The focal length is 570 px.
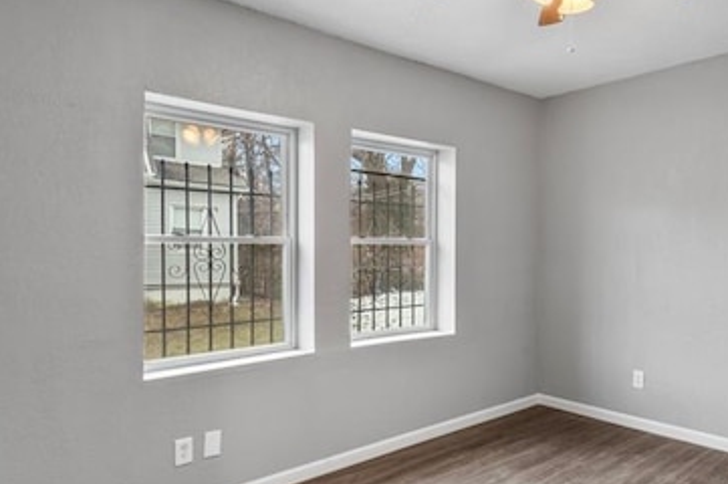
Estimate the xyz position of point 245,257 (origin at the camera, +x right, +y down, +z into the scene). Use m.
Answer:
(-0.64, 0.09, 3.38)

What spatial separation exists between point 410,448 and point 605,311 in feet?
5.93

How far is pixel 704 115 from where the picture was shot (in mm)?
3599

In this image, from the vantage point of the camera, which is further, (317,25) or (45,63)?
(317,25)

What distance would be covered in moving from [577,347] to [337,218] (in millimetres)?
2252

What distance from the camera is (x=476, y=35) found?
11.1 ft

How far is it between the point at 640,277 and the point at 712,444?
123 cm

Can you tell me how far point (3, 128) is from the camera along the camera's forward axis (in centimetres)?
257

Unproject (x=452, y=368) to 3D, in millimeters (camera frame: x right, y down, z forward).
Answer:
(666, 922, 4098)

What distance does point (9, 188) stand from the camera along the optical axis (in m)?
2.58

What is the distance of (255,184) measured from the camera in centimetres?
343

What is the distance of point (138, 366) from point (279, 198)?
120 cm

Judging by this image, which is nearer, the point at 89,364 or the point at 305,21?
the point at 89,364

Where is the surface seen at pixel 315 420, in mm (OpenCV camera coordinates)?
(-258, 1047, 3398)

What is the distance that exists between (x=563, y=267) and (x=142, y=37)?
3302 millimetres

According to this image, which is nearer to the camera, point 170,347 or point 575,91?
point 170,347

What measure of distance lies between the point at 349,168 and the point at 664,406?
274 centimetres

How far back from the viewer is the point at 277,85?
330cm

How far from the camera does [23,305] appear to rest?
102 inches

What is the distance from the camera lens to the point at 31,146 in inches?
104

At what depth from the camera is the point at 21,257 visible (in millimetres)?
2596

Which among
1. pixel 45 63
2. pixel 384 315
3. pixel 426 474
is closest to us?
pixel 45 63

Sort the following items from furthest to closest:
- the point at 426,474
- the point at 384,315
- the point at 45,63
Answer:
the point at 384,315
the point at 426,474
the point at 45,63
